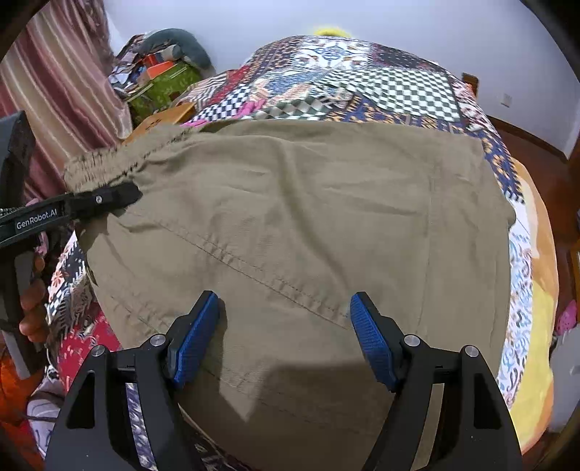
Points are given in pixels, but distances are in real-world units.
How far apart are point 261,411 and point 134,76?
1966mm

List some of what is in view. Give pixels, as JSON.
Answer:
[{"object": "patchwork bedspread", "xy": [362, 83]}, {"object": "striped curtain", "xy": [61, 90]}]

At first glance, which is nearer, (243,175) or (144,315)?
(144,315)

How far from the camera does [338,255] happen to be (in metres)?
0.138

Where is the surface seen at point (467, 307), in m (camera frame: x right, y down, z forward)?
(0.127, 0.047, 0.111)

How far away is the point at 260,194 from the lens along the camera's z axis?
16.7 cm

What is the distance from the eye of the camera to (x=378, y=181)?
169mm

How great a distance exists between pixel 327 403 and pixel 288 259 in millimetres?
90

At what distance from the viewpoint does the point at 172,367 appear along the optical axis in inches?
2.40

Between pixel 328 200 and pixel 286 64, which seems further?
pixel 286 64

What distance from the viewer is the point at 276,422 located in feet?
0.298

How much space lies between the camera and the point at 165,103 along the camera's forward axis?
1.157 meters

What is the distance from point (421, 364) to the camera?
0.188 feet

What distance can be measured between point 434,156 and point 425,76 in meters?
0.324

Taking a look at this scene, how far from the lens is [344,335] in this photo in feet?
0.382

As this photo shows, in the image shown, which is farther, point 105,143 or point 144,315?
point 105,143

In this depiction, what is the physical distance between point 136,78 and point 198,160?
66.97 inches

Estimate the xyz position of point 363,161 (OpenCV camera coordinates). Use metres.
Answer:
(0.073, -0.072, 0.186)
